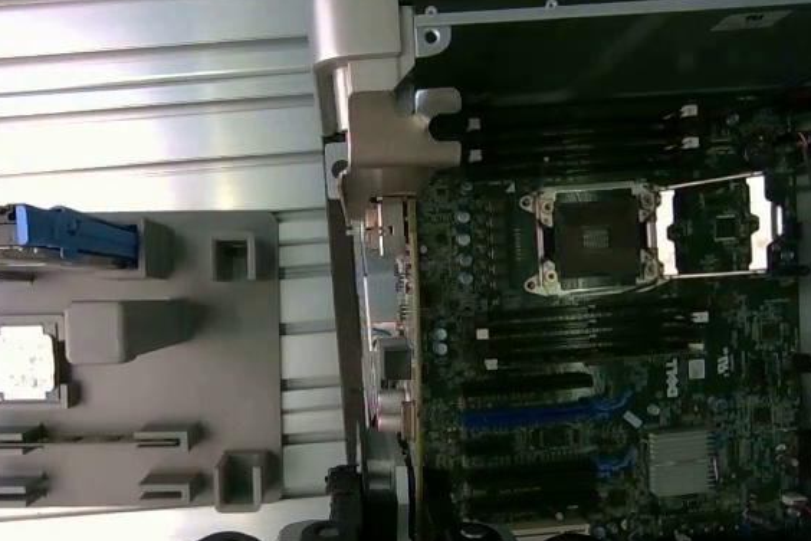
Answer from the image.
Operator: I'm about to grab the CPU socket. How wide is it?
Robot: 8.0 centimetres
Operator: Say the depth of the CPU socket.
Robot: 38.1 centimetres
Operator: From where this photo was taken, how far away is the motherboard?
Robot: 38.4 centimetres
